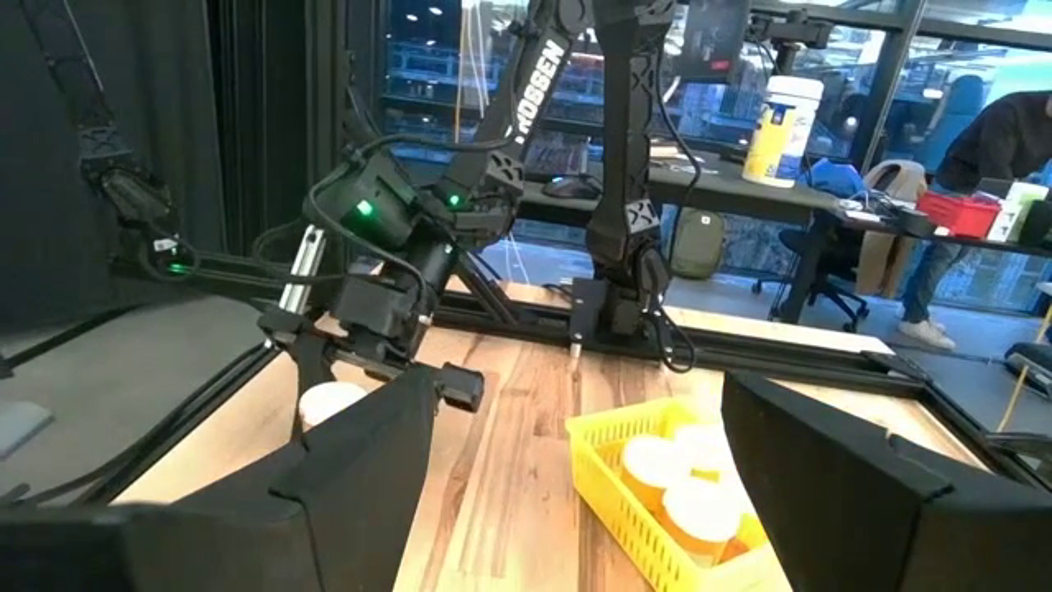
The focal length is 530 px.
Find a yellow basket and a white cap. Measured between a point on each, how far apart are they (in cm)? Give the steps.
Yellow basket: at (600, 430), depth: about 42.0 cm
White cap: at (326, 397), depth: about 37.8 cm
Difference across the image: about 20.4 cm
Depth difference = 42.0 - 37.8 = 4.2 cm
Distance = sqrt(difference across the image^2 + depth difference^2) = sqrt(20.4^2 + 4.2^2) = 20.8 cm
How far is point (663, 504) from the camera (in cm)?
33.0
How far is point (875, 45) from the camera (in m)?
3.023
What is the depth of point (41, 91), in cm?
166.1
